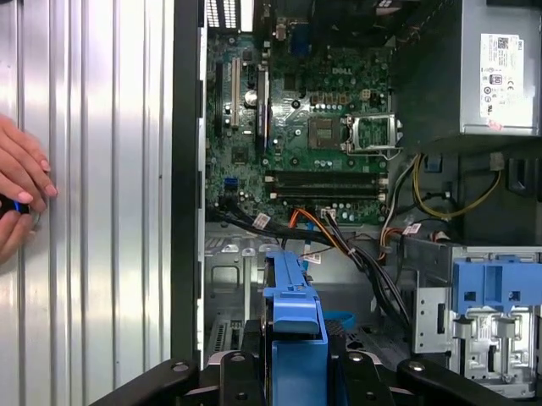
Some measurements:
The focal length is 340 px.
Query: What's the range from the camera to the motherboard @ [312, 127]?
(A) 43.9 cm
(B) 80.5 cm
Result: A
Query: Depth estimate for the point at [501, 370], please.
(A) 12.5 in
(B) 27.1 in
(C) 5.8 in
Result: A
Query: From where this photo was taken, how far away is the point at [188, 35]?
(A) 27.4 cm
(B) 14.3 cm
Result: A
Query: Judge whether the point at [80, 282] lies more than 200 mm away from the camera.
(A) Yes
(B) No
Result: A
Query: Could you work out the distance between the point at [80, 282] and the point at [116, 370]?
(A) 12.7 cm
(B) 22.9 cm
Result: A
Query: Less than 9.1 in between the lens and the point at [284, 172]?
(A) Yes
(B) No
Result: B
